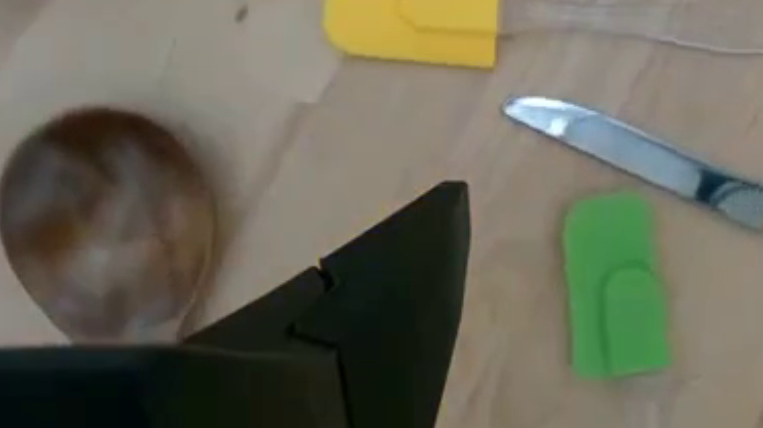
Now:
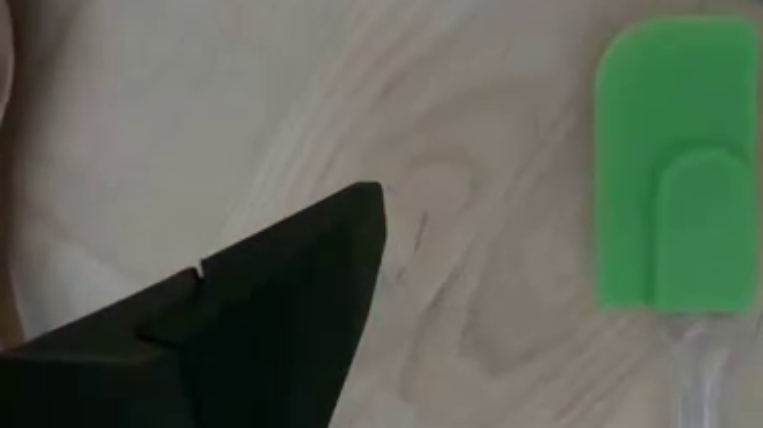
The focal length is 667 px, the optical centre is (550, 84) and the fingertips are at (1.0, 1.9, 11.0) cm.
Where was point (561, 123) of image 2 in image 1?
[544, 266]
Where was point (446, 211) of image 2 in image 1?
[477, 333]
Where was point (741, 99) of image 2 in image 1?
[643, 240]
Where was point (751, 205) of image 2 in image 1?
[658, 302]
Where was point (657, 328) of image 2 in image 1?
[614, 393]
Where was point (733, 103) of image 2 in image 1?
[639, 243]
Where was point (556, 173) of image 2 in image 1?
[545, 298]
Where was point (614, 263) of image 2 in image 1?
[583, 348]
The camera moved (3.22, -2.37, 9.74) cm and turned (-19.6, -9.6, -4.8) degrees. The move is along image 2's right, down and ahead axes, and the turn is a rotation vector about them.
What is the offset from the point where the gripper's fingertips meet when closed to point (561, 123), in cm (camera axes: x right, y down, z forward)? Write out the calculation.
Same point in image 1: (544, 266)
Lens distortion: small
With the camera's turn undone = (544, 266) rotated by (19.6, 9.6, 4.8) degrees = (651, 37)
Shift in x = 651 - 561 = 90 px
Pixels from centre = 651 - 550 = 101 px
Depth = (focal length * move right - pixels from centre * move ahead) / shift = (667 * 3.22 - 101 * 9.74) / 90 = (2147.74 - 983.74) / 90 = 1164 / 90 = 12.9 cm
Right of the camera = (x - centre x) * depth / focal length = (561 - 550) * 12.9 / 667 = 0.2 cm
Down from the camera = (y - centre y) * depth / focal length = (123 - 84) * 12.9 / 667 = 0.8 cm
From the fingertips = (right, down, depth) - fingertips = (0.2, 0.8, 12.9) - (1.0, 1.9, 11.0) = (-0.8, -1.1, 1.9) cm
Between the fingers? no
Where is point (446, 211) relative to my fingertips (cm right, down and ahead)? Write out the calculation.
Same point in image 1: (477, 333)
Lens distortion: small
With the camera's turn undone = (477, 333) rotated by (19.6, 9.6, 4.8) degrees = (581, 91)
Shift in x = 581 - 446 = 135 px
Pixels from centre = 581 - 550 = 31 px
Depth = (focal length * move right - pixels from centre * move ahead) / shift = (667 * 3.22 - 31 * 9.74) / 135 = (2147.74 - 301.94) / 135 = 1845.8 / 135 = 13.7 cm
Right of the camera = (x - centre x) * depth / focal length = (446 - 550) * 13.7 / 667 = -2.1 cm
Down from the camera = (y - centre y) * depth / focal length = (211 - 84) * 13.7 / 667 = 2.6 cm
From the fingertips = (right, down, depth) - fingertips = (-2.1, 2.6, 13.7) - (1.0, 1.9, 11.0) = (-3.1, 0.7, 2.7) cm
Between the fingers? no
